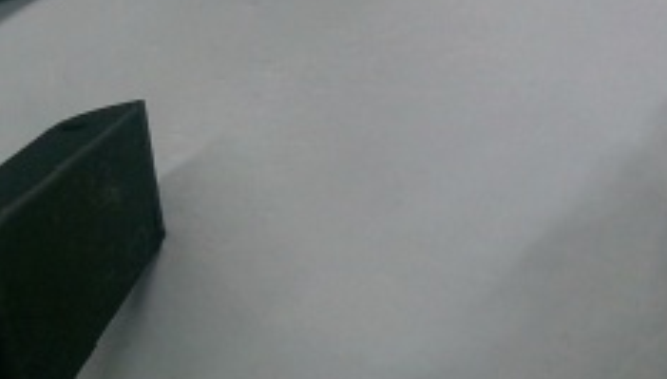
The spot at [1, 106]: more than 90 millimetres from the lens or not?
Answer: yes
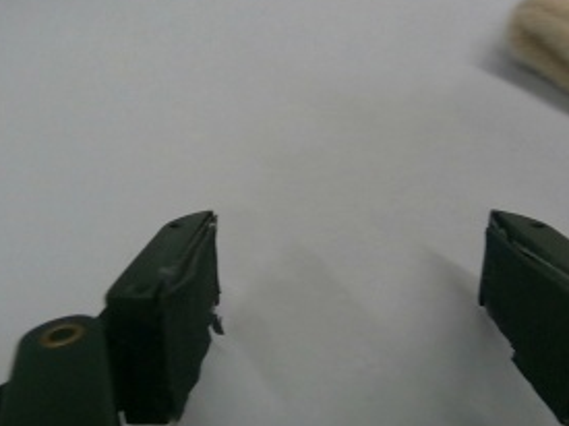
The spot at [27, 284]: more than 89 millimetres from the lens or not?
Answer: yes
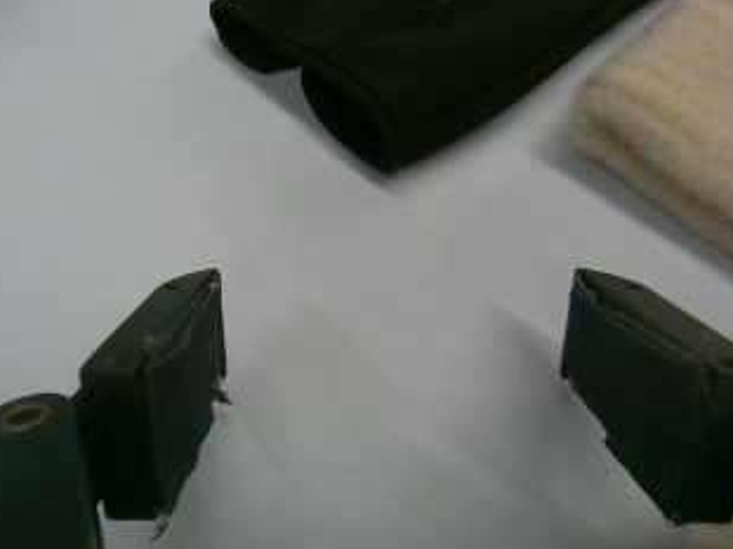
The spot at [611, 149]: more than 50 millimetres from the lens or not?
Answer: yes
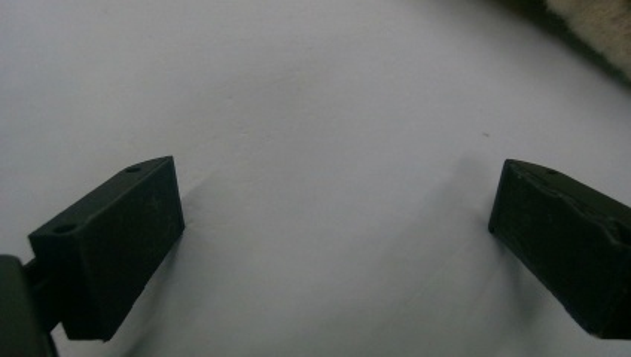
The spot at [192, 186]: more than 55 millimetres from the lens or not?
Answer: yes
